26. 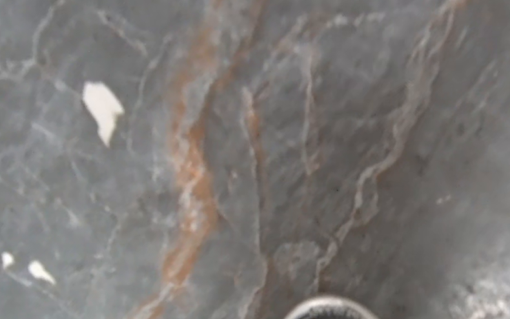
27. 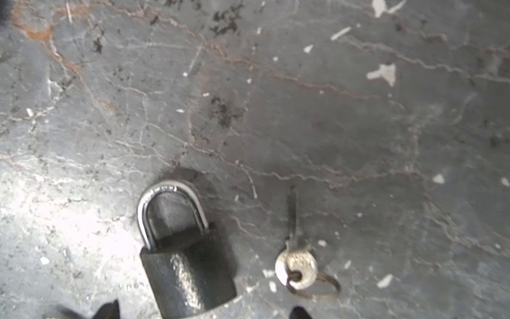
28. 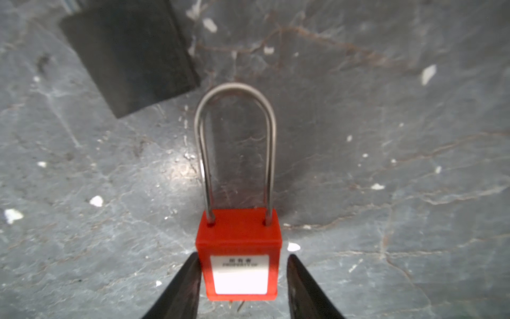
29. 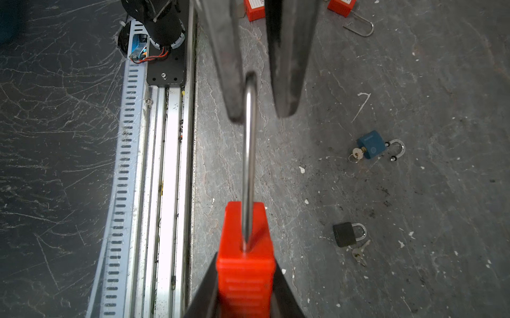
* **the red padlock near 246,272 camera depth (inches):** 2.3
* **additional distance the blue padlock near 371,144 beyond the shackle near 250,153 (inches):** 10.1
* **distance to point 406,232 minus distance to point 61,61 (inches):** -1.9
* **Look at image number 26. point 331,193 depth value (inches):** 3.5
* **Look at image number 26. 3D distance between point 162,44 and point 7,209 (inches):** 1.9
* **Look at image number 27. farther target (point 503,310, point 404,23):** point 503,310
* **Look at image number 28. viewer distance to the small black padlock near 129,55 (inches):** 2.2
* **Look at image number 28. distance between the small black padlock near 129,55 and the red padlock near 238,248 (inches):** 3.1
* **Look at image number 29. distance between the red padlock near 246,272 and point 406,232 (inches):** 14.8
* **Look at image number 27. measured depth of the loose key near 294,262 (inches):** 5.6
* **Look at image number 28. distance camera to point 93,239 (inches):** 4.2
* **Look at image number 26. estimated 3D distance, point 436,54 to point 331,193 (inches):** 1.3
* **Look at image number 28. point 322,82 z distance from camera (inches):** 2.7
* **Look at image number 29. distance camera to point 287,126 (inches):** 13.1
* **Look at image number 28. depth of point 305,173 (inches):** 3.4
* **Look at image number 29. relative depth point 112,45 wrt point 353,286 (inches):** 2.6
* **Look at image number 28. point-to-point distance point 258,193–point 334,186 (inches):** 1.5
